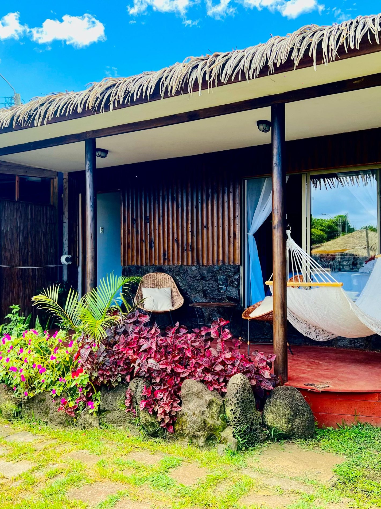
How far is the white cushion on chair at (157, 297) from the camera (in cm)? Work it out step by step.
Edges: (142, 297), (171, 297)
True span ≈ 33.4 cm
Span in pixels = 171 − 142 = 29 px
Focal length ≈ 470 px
Distance = focal length × true span ÷ span in pixels = 470 × 33.4 ÷ 29 = 541.3 cm
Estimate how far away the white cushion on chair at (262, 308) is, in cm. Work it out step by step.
Edges: (273, 295), (252, 318)
True span ≈ 25.6 cm
Span in pixels = √((273 − 252)² + (318 − 295)²) = 31 px
Distance = focal length × true span ÷ span in pixels = 470 × 25.6 ÷ 31 = 388.1 cm
